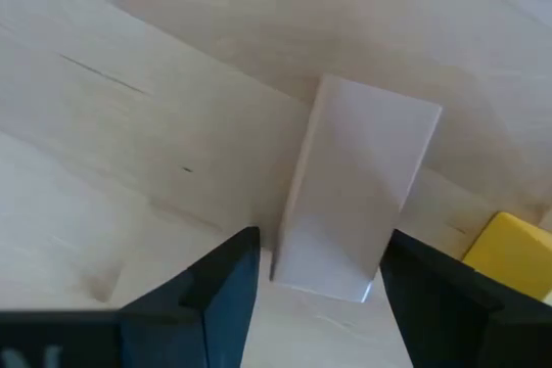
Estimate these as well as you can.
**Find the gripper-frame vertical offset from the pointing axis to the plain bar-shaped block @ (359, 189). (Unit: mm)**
23 up

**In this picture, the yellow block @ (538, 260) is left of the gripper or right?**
right

